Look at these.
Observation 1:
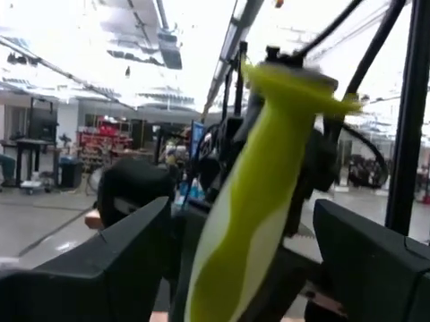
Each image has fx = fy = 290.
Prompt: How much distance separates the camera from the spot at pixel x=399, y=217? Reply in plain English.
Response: From the look of it, the spot at pixel x=399, y=217 is 0.55 m from the camera.

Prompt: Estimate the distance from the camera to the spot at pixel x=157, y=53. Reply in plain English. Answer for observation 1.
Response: From the look of it, the spot at pixel x=157, y=53 is 5.09 m from the camera.

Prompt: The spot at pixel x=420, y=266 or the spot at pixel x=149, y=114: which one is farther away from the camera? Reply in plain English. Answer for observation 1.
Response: Comparing the spot at pixel x=149, y=114 and the spot at pixel x=420, y=266, the more distant object is the spot at pixel x=149, y=114.

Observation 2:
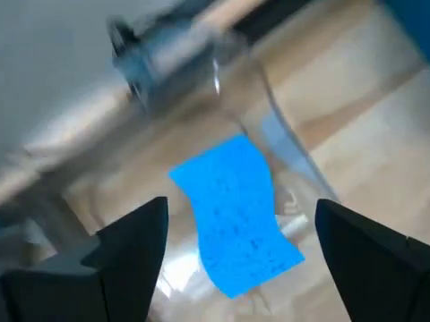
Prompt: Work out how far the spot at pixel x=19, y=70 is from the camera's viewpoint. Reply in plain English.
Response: Along the camera's viewing axis, the spot at pixel x=19, y=70 is 0.25 m out.

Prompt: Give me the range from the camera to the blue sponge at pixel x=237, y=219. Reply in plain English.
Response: Relative to the camera, the blue sponge at pixel x=237, y=219 sits at a depth of 0.21 m.

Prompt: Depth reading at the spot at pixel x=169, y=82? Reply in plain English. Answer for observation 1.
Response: The spot at pixel x=169, y=82 lies at roughly 5.50 m from the camera.

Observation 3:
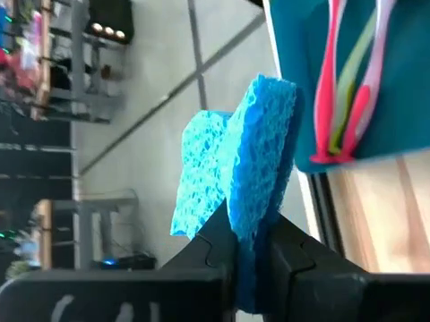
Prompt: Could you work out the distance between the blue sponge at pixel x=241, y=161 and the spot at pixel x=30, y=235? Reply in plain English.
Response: The direct distance between the blue sponge at pixel x=241, y=161 and the spot at pixel x=30, y=235 works out to 3.20 m.

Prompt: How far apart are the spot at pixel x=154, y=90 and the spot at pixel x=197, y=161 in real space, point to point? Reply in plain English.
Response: The spot at pixel x=197, y=161 lies at a distance from the spot at pixel x=154, y=90 of about 2.81 m.

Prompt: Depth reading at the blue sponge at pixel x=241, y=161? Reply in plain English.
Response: The blue sponge at pixel x=241, y=161 lies at roughly 0.08 m from the camera.

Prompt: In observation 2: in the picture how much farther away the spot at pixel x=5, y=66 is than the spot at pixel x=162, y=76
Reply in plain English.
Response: The difference in camera distance, the spot at pixel x=5, y=66 minus the spot at pixel x=162, y=76, is 0.04 m.

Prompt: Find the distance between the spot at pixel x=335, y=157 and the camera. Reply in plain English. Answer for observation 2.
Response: From the look of it, the spot at pixel x=335, y=157 is 0.23 m from the camera.

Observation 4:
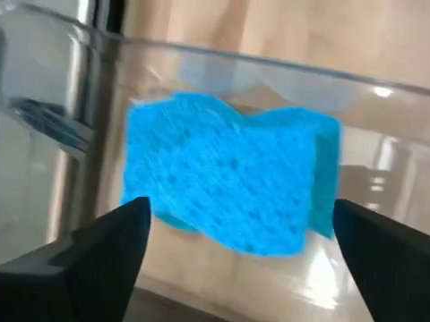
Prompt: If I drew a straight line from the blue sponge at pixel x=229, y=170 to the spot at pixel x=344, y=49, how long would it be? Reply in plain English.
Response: Measured in 3D, the distance from the blue sponge at pixel x=229, y=170 to the spot at pixel x=344, y=49 is 0.11 m.

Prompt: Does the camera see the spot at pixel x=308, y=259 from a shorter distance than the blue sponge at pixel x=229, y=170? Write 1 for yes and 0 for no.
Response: 0

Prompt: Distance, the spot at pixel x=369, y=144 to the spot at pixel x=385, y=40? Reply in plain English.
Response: Measured in 3D, the distance from the spot at pixel x=369, y=144 to the spot at pixel x=385, y=40 is 0.06 m.

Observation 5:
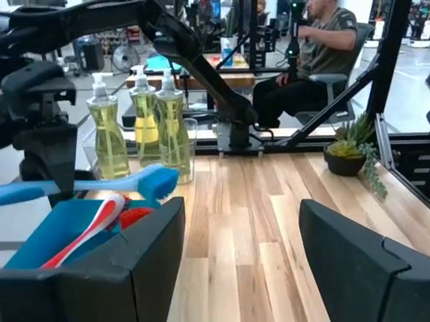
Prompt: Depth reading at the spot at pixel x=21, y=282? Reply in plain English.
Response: The spot at pixel x=21, y=282 is at a depth of 0.03 m.

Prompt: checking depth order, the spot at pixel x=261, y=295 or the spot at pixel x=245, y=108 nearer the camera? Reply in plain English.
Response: Between the spot at pixel x=261, y=295 and the spot at pixel x=245, y=108, the one more in the foreground is the spot at pixel x=261, y=295.

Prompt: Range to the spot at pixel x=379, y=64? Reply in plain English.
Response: The picture puts the spot at pixel x=379, y=64 at a depth of 0.71 m.

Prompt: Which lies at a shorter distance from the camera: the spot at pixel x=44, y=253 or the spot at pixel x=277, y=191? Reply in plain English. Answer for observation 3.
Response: Between the spot at pixel x=44, y=253 and the spot at pixel x=277, y=191, the one closer to the camera is the spot at pixel x=277, y=191.

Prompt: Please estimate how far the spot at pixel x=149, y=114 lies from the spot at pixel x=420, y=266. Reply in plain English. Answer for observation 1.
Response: In the real scene, the spot at pixel x=149, y=114 and the spot at pixel x=420, y=266 are separated by 5.78 m, point to point.

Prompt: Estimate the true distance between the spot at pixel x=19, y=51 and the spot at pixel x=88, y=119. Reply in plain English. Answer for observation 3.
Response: distance from the spot at pixel x=19, y=51 to the spot at pixel x=88, y=119 is roughly 0.96 m

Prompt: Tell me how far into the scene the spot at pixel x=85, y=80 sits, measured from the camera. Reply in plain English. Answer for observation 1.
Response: Measured from the camera, the spot at pixel x=85, y=80 is 5.28 m away.

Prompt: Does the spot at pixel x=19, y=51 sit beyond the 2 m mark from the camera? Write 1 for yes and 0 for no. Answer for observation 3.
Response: 1

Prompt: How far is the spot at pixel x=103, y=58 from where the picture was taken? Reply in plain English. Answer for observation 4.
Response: The camera sees the spot at pixel x=103, y=58 at a depth of 0.22 m.

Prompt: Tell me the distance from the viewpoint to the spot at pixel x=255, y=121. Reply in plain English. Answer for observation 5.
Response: The spot at pixel x=255, y=121 sits 0.79 m from the camera.

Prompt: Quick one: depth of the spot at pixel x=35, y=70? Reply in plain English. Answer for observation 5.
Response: The distance between the lens and the spot at pixel x=35, y=70 is 0.31 m.

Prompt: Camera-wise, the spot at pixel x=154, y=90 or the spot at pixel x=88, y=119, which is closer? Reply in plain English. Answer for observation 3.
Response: Of the spot at pixel x=88, y=119 and the spot at pixel x=154, y=90, the one nearer the lens is the spot at pixel x=154, y=90.

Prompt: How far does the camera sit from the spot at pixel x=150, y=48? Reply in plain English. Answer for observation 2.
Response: From the lens, the spot at pixel x=150, y=48 is about 0.21 m away.

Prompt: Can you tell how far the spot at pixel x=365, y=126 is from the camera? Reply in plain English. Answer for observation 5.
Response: The spot at pixel x=365, y=126 sits 0.71 m from the camera.

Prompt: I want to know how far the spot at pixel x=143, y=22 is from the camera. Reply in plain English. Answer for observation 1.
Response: The z-distance from the camera to the spot at pixel x=143, y=22 is 4.46 m.

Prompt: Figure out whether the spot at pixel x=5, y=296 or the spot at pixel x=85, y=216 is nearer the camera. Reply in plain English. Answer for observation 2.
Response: Between the spot at pixel x=85, y=216 and the spot at pixel x=5, y=296, the one more in the foreground is the spot at pixel x=5, y=296.

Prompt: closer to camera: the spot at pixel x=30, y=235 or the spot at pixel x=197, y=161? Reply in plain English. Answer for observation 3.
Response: Between the spot at pixel x=30, y=235 and the spot at pixel x=197, y=161, the one that comes first in depth is the spot at pixel x=197, y=161.

